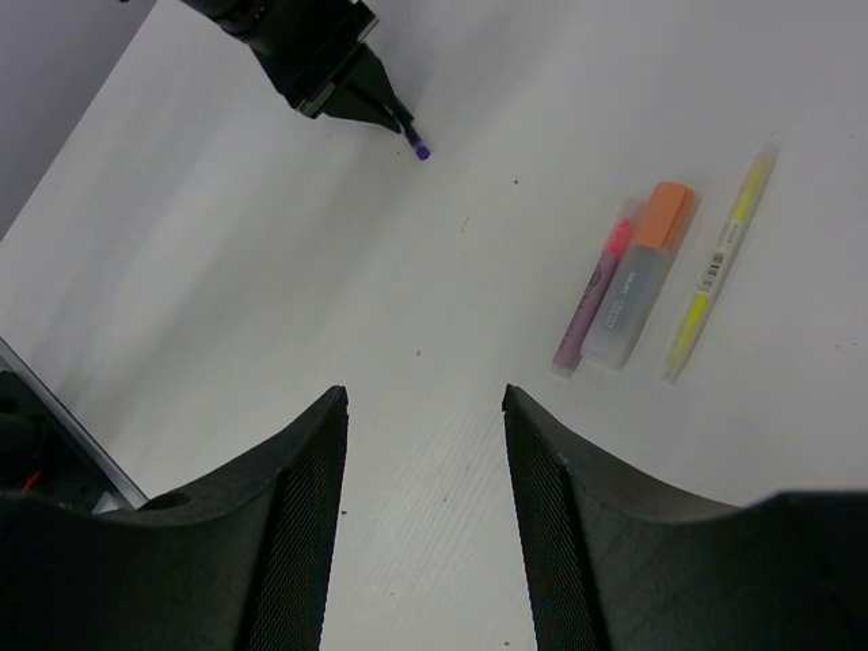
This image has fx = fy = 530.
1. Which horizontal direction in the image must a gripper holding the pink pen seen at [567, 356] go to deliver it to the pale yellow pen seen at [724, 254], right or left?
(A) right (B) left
A
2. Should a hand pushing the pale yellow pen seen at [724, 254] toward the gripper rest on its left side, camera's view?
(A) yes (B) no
B
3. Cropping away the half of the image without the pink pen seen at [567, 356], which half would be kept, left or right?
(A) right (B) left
A
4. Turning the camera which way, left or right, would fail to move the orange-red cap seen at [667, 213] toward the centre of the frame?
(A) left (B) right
A
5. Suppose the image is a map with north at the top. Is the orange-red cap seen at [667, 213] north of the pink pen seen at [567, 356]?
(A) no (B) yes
B
